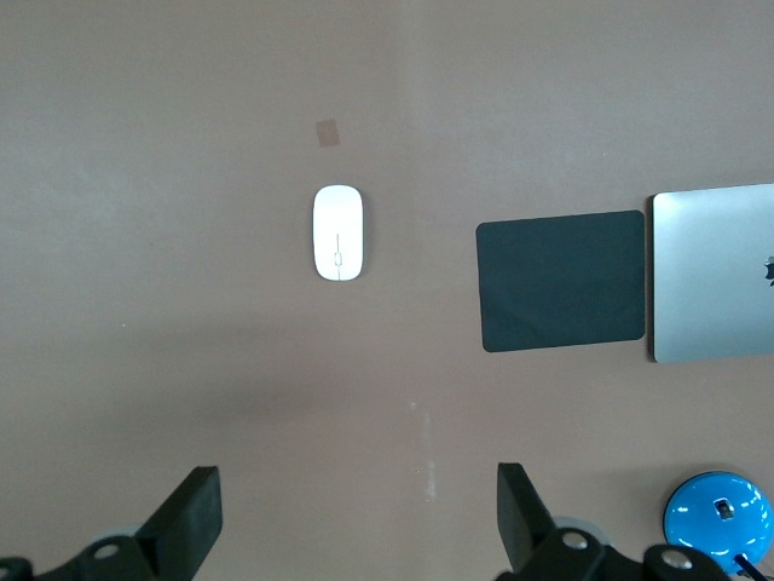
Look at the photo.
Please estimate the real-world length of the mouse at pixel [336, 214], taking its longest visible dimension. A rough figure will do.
I'd guess 11 centimetres.

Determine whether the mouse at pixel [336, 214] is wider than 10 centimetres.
no

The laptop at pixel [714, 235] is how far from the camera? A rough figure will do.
About 57 centimetres from the camera.

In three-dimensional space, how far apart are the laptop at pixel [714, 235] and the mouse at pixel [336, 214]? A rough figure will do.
46 centimetres or so.

